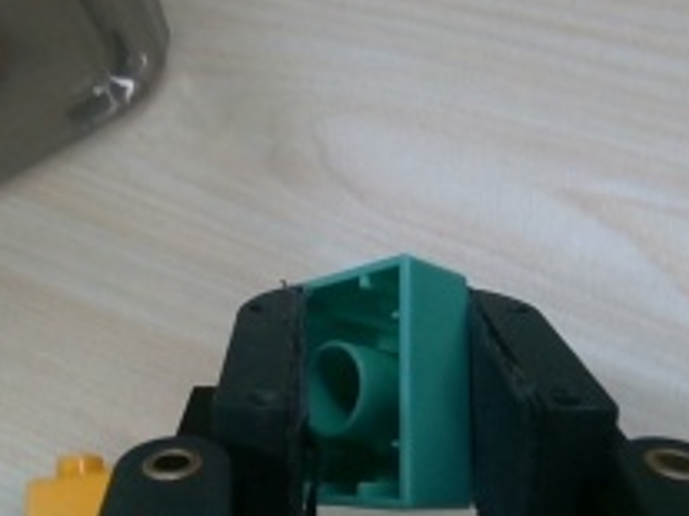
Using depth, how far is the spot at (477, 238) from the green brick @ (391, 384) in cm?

approx. 9 centimetres

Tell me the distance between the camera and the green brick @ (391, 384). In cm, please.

approx. 10 centimetres

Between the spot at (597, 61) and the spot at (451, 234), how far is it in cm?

approx. 7 centimetres

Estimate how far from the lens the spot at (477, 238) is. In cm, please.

approx. 18 centimetres

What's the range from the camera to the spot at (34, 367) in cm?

approx. 18 centimetres

